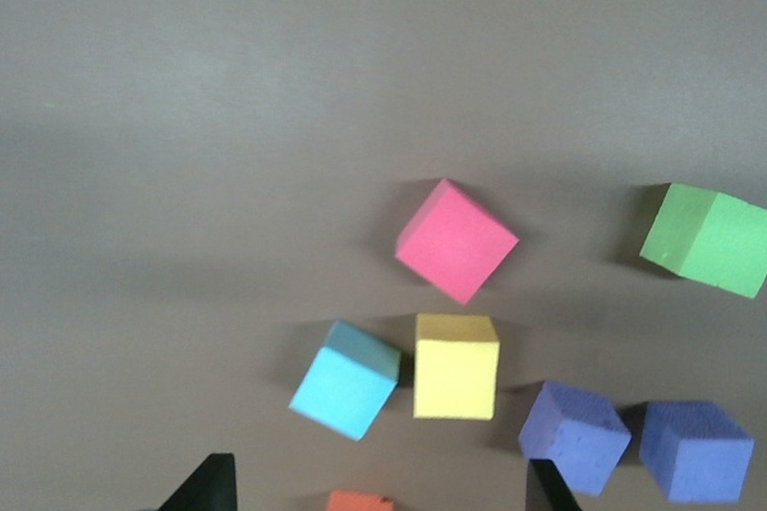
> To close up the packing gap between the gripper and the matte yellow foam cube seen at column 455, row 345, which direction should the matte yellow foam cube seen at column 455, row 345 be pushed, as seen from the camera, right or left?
left
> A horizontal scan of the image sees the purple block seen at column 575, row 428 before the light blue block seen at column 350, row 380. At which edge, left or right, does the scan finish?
left
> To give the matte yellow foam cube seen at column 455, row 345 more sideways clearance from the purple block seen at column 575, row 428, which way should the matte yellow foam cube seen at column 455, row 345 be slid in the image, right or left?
left
